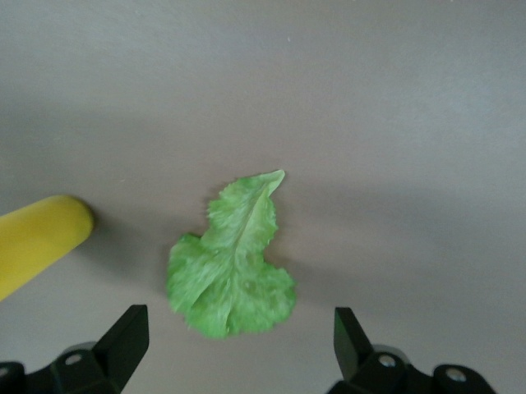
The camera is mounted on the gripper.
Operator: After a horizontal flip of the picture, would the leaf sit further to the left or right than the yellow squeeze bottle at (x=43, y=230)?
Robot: left
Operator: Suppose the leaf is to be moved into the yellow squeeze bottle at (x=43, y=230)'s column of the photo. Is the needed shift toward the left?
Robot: yes
